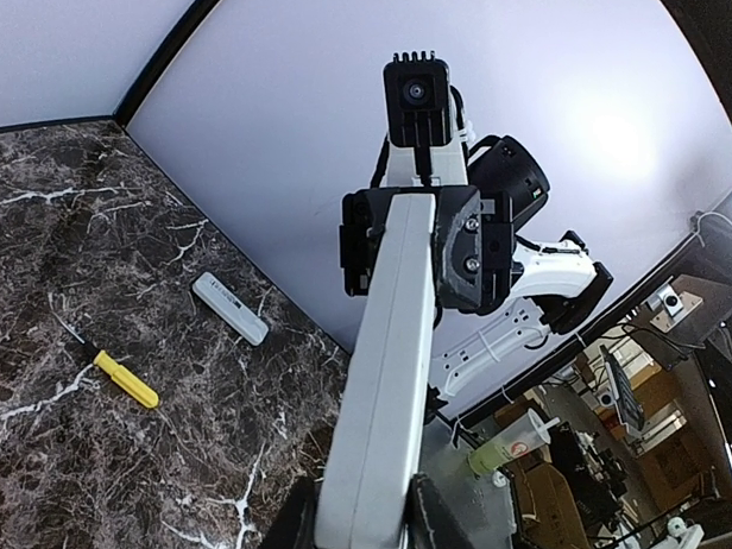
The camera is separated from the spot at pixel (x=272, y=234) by 78 cm.
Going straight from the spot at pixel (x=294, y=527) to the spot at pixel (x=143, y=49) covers 82 cm.
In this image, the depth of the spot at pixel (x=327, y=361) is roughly 70 cm.
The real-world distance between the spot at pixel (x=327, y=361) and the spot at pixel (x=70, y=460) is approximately 48 cm.
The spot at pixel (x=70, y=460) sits 27 cm from the camera.
